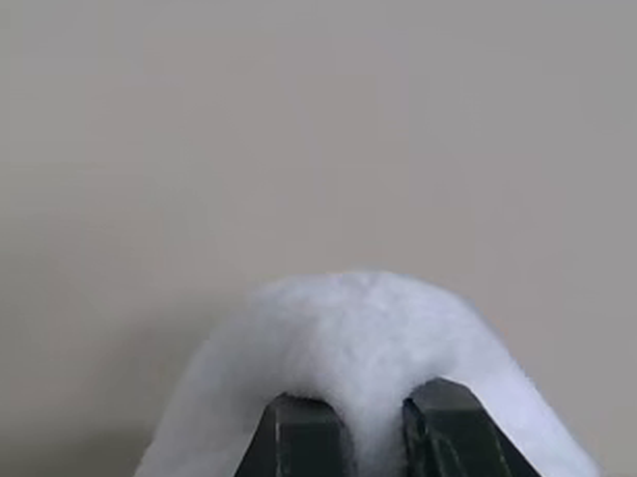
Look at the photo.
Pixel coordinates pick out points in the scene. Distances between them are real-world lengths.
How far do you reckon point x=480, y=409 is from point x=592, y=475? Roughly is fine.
~29 mm
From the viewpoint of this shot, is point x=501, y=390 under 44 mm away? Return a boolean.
false
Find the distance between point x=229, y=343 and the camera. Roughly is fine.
~100 mm
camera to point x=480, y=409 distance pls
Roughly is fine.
~84 mm
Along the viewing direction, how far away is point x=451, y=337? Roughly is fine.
~97 mm
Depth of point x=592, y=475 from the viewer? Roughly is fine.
~102 mm
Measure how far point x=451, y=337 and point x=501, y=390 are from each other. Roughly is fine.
~11 mm
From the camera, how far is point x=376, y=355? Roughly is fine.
~89 mm
